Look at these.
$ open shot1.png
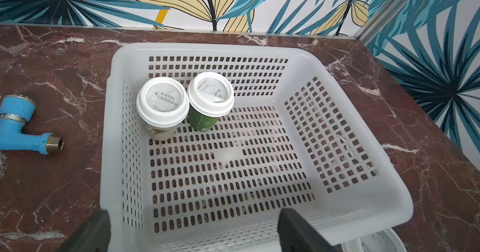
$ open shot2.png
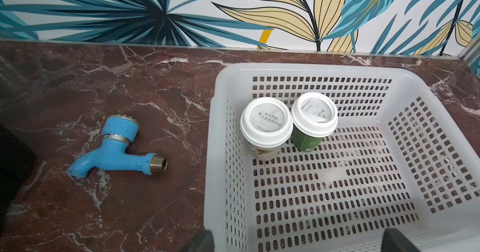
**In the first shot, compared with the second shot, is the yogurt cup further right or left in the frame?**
left

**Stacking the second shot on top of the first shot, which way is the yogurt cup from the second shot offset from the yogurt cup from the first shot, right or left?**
right

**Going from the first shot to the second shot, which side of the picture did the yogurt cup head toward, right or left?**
right

